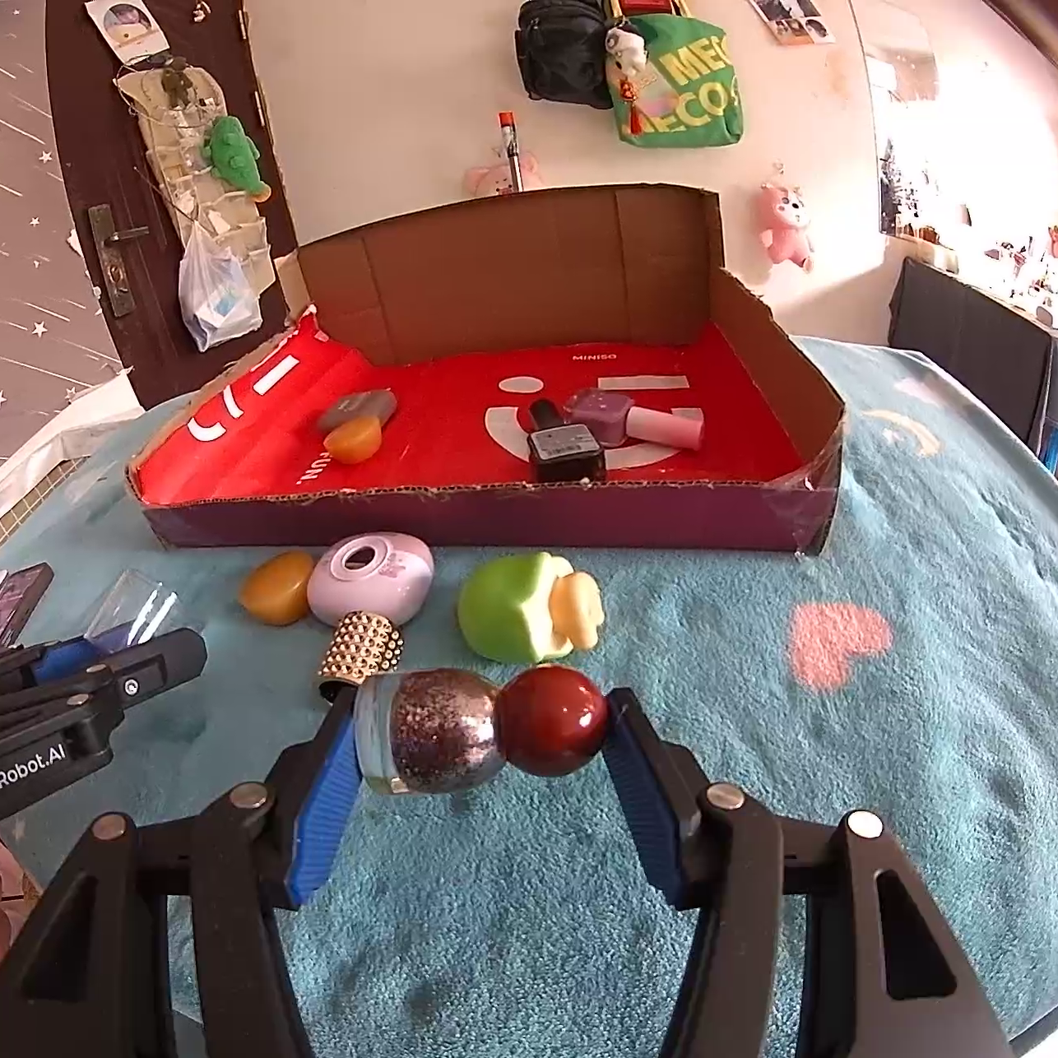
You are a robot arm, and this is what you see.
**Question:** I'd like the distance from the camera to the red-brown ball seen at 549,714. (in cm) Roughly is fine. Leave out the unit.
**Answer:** 10

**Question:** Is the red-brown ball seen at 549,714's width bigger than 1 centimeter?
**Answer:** yes

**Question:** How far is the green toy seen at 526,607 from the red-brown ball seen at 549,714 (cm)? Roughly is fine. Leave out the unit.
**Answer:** 6

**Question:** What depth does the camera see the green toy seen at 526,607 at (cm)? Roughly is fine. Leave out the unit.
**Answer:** 16

